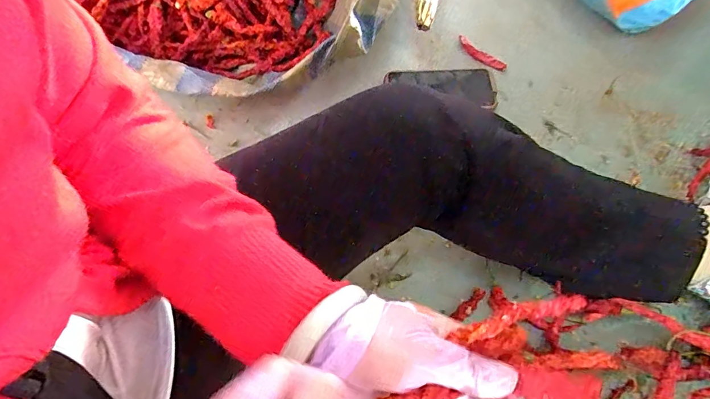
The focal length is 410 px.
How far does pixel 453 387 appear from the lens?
232 millimetres

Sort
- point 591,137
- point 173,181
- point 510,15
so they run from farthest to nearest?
point 510,15 > point 591,137 > point 173,181

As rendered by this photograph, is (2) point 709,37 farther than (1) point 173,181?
Yes

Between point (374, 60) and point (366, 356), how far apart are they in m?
0.653

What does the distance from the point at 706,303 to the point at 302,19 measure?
2.080ft

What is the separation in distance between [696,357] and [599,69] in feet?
1.374

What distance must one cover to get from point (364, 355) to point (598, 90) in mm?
587

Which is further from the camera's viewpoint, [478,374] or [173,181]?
[173,181]

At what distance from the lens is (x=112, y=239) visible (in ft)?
0.857

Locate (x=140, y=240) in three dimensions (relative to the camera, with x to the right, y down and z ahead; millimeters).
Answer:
(-134, 25, 258)

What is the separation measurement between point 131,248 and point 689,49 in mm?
786

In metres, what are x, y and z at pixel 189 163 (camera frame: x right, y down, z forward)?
(-0.112, -0.024, 0.278)

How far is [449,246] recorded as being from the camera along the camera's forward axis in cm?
49.2

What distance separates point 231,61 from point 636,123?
0.588 meters

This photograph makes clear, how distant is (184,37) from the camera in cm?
61.4

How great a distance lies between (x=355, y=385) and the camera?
8.77 inches

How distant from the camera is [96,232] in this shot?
0.260m

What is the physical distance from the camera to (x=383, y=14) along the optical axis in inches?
24.20

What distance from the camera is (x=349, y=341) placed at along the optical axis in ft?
0.722

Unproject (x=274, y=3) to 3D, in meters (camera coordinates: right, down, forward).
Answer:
(-0.123, -0.301, 0.632)

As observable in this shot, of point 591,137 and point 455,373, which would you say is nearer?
point 455,373

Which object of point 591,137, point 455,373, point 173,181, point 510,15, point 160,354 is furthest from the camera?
point 510,15

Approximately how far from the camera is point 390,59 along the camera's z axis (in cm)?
74.7
